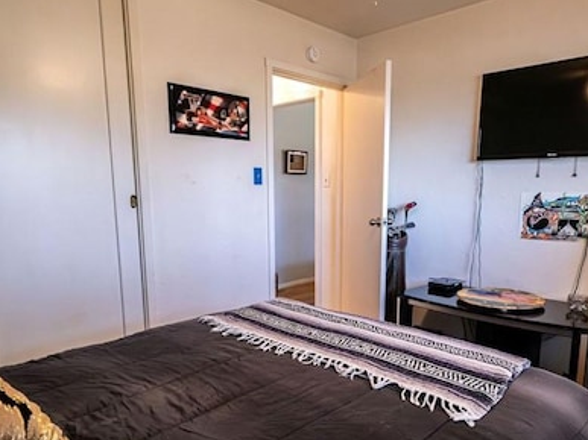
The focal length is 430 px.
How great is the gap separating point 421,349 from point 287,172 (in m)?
4.39

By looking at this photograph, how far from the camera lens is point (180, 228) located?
275 centimetres

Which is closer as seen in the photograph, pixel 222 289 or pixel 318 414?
pixel 318 414

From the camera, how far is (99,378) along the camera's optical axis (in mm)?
1252

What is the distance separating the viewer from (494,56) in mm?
2900

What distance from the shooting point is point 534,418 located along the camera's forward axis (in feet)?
3.22

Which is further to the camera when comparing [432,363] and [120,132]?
[120,132]

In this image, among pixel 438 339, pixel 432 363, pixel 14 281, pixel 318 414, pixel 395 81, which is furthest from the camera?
pixel 395 81

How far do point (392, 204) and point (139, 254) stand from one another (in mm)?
1967

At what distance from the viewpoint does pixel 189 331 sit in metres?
1.69

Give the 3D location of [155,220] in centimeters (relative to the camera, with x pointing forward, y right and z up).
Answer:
(263, -82, -2)

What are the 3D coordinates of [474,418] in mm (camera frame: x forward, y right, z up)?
(976, 436, -478)

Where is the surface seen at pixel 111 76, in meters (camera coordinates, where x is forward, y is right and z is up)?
(2.48, -0.98, 0.77)

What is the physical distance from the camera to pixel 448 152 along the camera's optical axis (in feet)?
10.2

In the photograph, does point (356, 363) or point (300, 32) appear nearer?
point (356, 363)

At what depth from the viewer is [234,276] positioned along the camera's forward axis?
10.00 ft

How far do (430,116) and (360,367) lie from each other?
2.44 metres

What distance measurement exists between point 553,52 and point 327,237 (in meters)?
2.19

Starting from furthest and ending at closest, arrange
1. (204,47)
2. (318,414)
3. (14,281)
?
(204,47), (14,281), (318,414)

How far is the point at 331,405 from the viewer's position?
41.9 inches

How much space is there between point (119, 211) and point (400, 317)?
1.90 meters

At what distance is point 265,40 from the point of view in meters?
3.14

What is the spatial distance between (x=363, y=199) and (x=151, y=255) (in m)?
1.61
